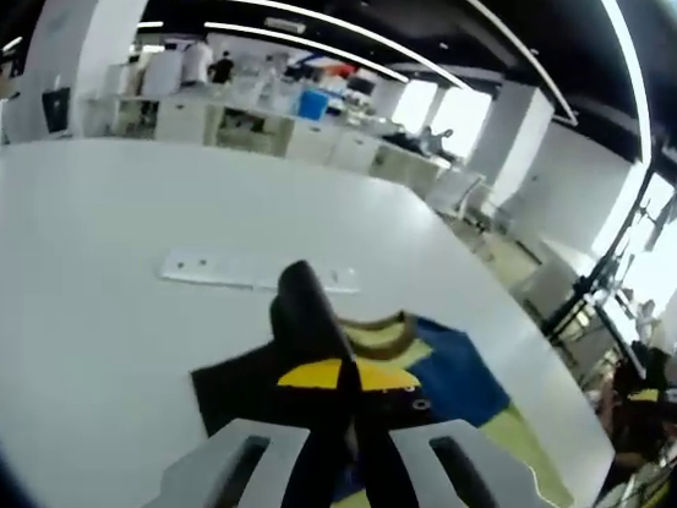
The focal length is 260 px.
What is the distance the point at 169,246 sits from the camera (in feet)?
1.06

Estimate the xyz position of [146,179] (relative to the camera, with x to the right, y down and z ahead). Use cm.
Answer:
(-42.7, -16.2, 44.2)

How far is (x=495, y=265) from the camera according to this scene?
2753 millimetres

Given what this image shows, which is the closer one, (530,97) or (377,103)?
(530,97)

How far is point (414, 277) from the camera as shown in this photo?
476 mm

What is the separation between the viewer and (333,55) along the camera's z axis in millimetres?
5201

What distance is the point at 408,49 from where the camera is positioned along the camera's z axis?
386.1 cm

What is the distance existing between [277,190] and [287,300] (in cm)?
49.9

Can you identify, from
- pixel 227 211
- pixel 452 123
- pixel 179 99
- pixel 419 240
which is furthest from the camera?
pixel 452 123

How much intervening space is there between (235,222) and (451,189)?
225.8 cm

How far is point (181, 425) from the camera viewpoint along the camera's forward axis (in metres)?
0.16

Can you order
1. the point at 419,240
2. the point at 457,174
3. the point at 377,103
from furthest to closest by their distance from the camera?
the point at 377,103, the point at 457,174, the point at 419,240

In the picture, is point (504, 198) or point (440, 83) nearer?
point (504, 198)

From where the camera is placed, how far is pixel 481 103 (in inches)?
159.19

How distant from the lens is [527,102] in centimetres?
276.5

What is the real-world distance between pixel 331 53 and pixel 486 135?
4.39 metres

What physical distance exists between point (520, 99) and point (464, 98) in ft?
5.83

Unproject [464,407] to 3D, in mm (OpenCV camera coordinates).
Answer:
(154, 191, 254)

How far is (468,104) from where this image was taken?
4323 mm

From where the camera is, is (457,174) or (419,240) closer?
(419,240)

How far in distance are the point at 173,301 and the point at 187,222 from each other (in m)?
0.18

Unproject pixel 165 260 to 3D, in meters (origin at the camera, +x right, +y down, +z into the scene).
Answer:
(-0.238, 0.009, 0.301)

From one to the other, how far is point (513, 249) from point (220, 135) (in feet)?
16.75
